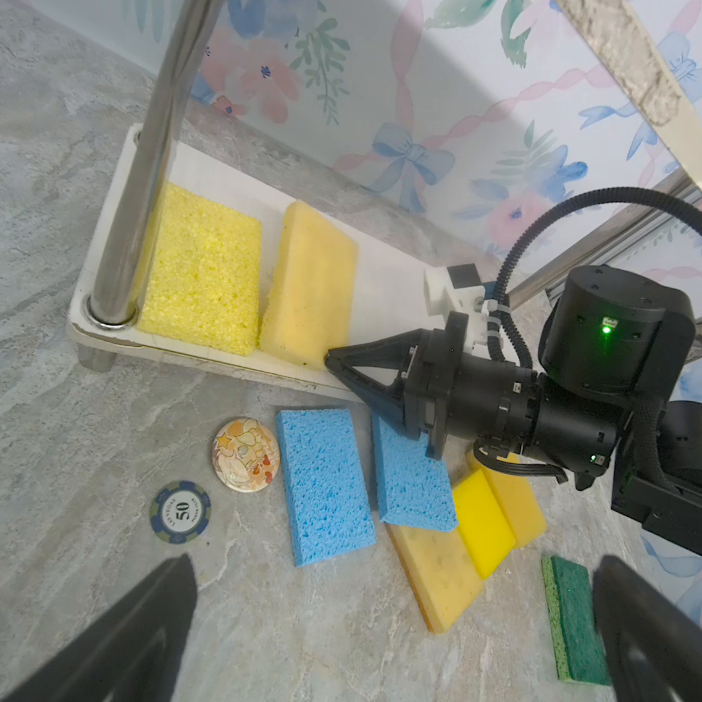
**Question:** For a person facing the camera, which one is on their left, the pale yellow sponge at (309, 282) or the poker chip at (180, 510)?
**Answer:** the pale yellow sponge

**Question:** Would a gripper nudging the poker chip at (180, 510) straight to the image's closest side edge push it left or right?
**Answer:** left

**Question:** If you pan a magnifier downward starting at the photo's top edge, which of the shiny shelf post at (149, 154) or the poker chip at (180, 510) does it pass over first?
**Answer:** the shiny shelf post

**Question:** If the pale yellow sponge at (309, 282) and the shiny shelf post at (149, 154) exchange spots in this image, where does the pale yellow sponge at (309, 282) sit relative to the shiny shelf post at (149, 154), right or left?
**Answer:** left

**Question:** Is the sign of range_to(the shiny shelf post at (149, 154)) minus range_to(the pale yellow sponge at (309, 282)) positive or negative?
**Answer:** negative

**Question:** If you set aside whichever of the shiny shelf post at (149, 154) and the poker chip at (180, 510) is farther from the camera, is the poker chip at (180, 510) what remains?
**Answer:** no

